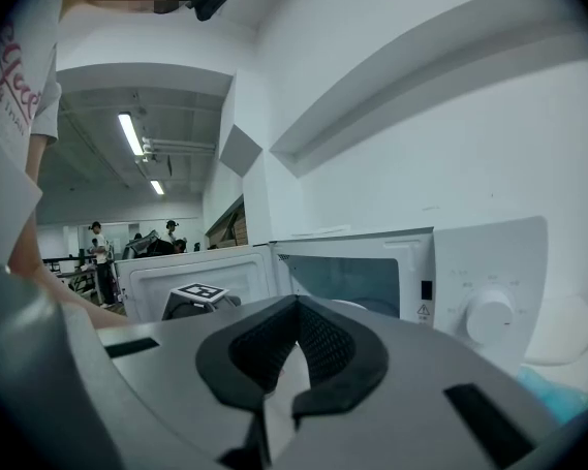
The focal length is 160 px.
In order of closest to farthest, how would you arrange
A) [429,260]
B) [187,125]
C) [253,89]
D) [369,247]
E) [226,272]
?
[429,260], [369,247], [226,272], [253,89], [187,125]

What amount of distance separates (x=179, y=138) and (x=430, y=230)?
12.983ft

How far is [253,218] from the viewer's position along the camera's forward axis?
94.4 centimetres

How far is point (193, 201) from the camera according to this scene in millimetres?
4724

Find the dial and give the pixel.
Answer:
(488, 319)

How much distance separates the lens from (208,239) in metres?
4.917

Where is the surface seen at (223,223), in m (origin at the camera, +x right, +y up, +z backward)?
(-1.322, 0.201, -2.801)

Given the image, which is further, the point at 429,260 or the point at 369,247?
the point at 369,247

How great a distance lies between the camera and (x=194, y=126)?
2211 millimetres

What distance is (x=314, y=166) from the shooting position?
0.731m

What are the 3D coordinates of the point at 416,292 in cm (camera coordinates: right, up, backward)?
(13.7, -6.8, -14.2)

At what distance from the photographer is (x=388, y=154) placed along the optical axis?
0.434 meters

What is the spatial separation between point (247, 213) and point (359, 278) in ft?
2.681

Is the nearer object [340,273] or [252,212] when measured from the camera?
[340,273]

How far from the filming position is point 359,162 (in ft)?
1.746

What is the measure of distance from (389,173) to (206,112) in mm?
2980

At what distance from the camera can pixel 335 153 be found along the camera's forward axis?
0.616m

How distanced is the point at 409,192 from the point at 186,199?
587.9cm
